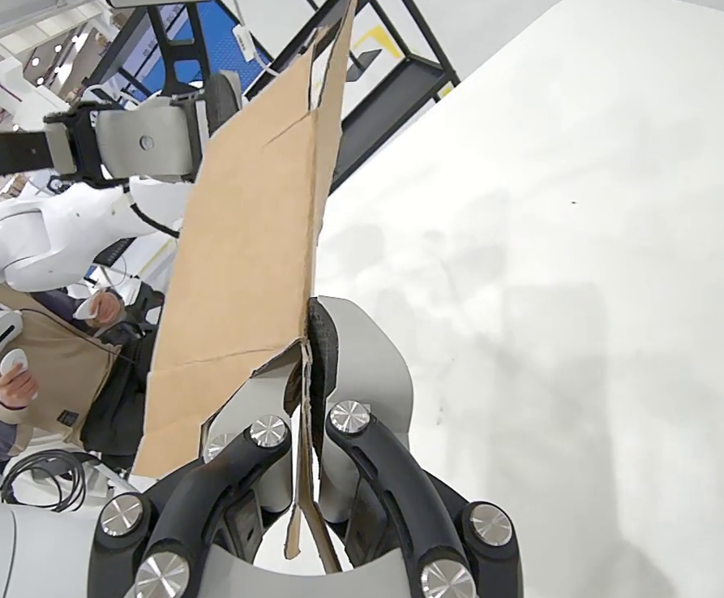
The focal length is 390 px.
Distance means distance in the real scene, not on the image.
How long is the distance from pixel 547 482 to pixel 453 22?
2.305 m

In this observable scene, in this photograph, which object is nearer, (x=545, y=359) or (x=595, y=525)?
(x=595, y=525)

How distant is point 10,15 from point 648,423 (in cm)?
720.1

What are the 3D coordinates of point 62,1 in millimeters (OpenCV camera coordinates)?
(-4024, -4027, 4747)

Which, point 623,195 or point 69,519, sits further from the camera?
point 69,519

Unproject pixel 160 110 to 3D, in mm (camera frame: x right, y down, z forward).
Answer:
(-118, -107, 214)

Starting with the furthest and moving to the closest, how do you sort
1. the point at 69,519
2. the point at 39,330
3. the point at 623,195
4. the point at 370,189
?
1. the point at 39,330
2. the point at 370,189
3. the point at 69,519
4. the point at 623,195

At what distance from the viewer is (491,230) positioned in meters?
0.361

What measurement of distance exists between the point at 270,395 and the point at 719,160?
0.324 metres

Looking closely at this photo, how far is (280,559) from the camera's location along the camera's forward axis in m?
0.318

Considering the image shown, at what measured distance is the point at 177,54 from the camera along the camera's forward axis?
0.862 feet

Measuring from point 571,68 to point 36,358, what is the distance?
1124mm

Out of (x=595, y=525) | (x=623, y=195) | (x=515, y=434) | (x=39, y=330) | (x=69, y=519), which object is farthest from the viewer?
(x=39, y=330)

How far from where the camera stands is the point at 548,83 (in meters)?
0.403

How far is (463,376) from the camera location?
0.306m

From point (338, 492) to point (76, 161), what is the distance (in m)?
0.236

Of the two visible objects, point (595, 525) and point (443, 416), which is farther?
point (443, 416)

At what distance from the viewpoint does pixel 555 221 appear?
1.057 ft

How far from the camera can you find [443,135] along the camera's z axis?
1.573 ft

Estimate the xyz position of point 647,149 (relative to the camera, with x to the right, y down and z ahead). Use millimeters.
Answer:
(206, -108, 300)

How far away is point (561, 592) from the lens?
0.657 ft

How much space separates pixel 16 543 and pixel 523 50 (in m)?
0.725

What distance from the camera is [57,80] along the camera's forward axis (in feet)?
14.319
